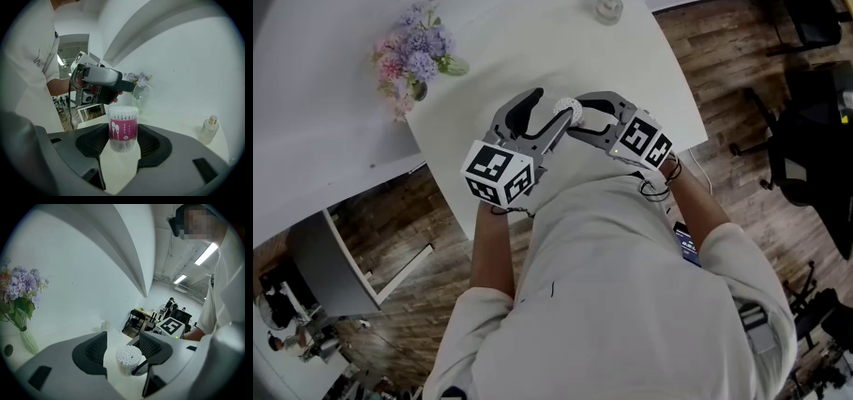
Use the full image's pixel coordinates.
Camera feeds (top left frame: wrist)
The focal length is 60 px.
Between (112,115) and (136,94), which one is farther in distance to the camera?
(136,94)

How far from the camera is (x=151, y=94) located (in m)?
0.453

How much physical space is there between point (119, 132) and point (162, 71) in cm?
44.3

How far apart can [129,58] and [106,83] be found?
611 millimetres

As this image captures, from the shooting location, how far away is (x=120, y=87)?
143 millimetres

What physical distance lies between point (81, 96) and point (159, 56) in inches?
19.44

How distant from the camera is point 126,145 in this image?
0.075 m

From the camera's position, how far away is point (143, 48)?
0.387 meters

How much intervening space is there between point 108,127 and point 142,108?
0.392m

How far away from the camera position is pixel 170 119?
0.284 meters

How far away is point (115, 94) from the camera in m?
0.157

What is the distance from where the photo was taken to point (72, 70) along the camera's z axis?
122 mm

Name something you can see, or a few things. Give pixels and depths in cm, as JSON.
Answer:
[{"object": "cotton swab container", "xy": [123, 128], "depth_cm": 7.6}]

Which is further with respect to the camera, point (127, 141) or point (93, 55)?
point (93, 55)

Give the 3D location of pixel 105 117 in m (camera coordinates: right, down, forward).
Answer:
(-0.164, 0.189, 0.506)

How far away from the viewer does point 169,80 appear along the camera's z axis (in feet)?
1.024

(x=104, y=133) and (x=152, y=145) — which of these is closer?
(x=152, y=145)

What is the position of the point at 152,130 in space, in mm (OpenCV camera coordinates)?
(37, 42, 63)
